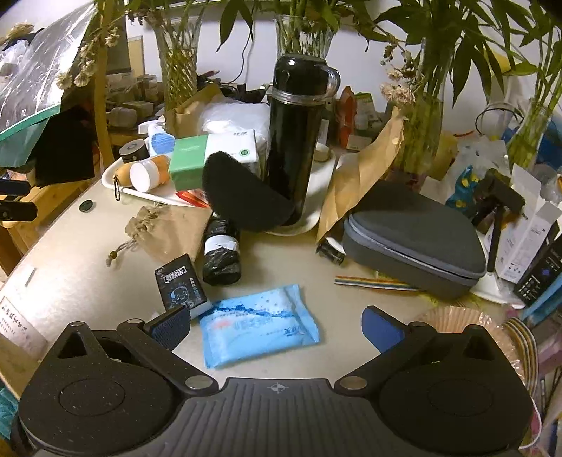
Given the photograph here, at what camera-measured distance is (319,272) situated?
13.92 inches

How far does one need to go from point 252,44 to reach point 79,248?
0.928 meters

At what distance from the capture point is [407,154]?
0.408 metres

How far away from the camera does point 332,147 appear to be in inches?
27.44

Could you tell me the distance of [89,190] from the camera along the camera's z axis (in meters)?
0.436

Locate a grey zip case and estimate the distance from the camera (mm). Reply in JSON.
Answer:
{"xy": [415, 236], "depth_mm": 297}

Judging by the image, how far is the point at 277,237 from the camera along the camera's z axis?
390mm

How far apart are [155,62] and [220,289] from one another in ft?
3.801

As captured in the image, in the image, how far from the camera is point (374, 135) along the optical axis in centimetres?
68.8

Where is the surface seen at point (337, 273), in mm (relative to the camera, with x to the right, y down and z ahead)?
(81, 40, 354)

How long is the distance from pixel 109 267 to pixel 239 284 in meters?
0.196

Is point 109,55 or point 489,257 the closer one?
point 489,257

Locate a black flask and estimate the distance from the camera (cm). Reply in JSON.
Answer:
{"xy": [297, 134], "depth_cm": 29.5}

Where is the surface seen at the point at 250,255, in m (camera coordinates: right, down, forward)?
(-0.038, 0.015, 0.364)

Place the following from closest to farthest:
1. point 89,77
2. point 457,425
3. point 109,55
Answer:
point 457,425
point 89,77
point 109,55

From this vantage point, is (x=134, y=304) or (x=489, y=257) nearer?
(x=134, y=304)

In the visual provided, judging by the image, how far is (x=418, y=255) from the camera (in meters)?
0.282

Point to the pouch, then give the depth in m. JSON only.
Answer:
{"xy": [169, 230], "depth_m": 0.363}

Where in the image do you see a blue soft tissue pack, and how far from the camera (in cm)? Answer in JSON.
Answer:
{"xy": [258, 329], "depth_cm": 27.6}

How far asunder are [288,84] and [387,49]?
0.144 m

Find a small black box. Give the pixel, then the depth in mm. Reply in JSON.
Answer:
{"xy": [181, 285], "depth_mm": 285}

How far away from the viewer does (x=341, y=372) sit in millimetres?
263
